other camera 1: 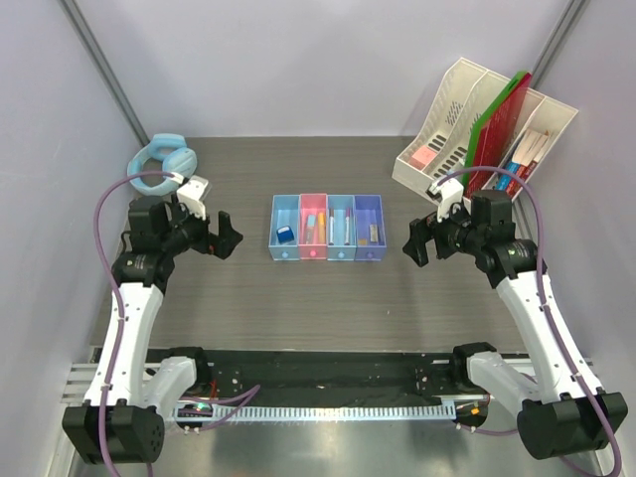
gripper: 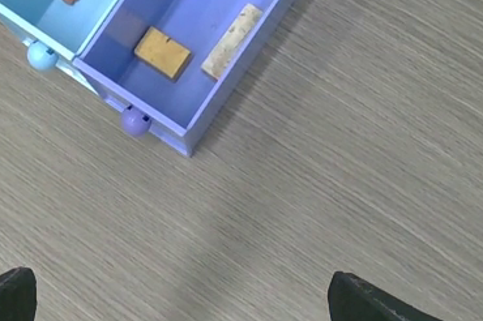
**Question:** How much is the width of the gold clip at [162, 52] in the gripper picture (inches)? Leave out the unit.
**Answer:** 0.9

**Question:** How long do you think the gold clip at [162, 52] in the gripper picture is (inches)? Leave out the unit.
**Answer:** 1.3

